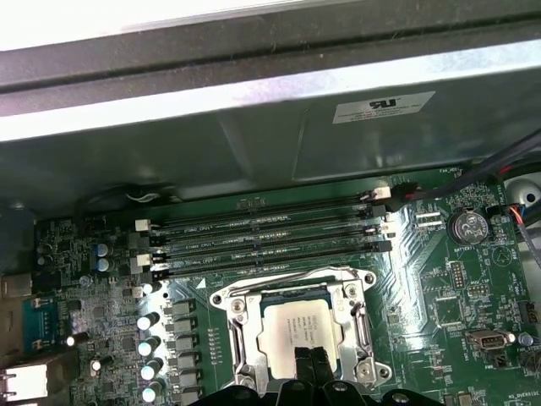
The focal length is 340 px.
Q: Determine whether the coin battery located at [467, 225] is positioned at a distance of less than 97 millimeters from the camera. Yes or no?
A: No.
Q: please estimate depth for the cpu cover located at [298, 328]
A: 196 millimeters.
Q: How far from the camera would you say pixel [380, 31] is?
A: 66 millimeters.
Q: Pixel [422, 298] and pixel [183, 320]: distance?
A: 145 millimeters.
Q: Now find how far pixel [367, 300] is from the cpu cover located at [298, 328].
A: 46 millimeters.
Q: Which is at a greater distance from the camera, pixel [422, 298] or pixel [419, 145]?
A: Pixel [422, 298].
